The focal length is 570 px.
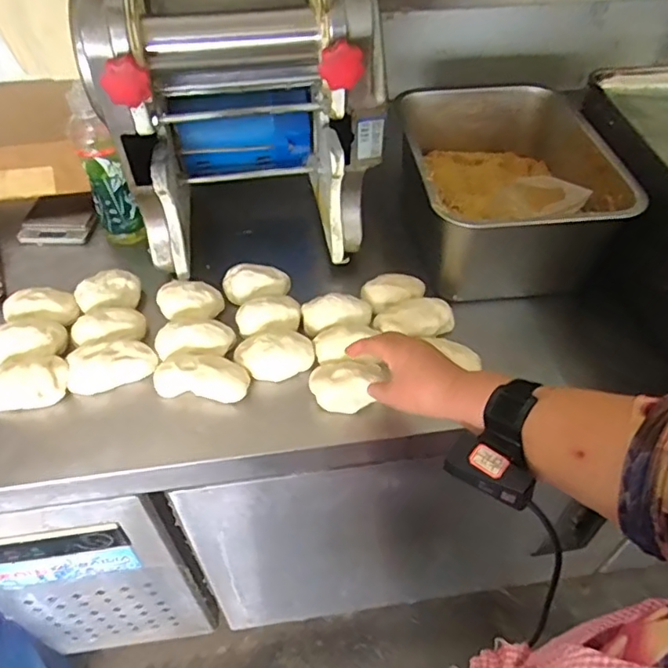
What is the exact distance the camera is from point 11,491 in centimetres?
60.6

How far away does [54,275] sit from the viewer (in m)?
0.84

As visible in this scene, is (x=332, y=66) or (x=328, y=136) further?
(x=328, y=136)

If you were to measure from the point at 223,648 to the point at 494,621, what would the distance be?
587mm

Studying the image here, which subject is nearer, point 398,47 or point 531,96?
point 531,96

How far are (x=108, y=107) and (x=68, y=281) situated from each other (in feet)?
1.12

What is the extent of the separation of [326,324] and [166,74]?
0.33 meters

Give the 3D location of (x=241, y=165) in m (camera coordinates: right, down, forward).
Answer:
(-0.131, -0.238, 0.795)

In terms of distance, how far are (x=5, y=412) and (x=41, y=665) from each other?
0.63 metres

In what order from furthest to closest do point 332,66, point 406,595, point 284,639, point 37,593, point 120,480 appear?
point 284,639 > point 406,595 > point 37,593 > point 120,480 > point 332,66

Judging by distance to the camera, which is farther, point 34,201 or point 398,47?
point 398,47

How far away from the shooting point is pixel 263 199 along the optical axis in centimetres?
95.8

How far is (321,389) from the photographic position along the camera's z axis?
0.65 meters

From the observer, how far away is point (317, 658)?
1.20 meters

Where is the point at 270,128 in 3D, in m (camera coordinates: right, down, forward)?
(-0.087, -0.280, 0.768)

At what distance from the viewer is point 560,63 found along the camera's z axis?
1.19 m

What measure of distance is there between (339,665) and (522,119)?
1121 mm

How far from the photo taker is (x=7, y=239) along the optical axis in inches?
33.93

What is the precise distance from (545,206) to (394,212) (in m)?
0.38

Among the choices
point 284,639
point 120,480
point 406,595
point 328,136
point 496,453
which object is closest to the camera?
point 496,453

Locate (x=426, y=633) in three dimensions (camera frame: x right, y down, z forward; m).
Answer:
(0.199, 0.646, 1.218)

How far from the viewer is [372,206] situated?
987mm

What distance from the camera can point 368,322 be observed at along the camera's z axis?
71.8 cm
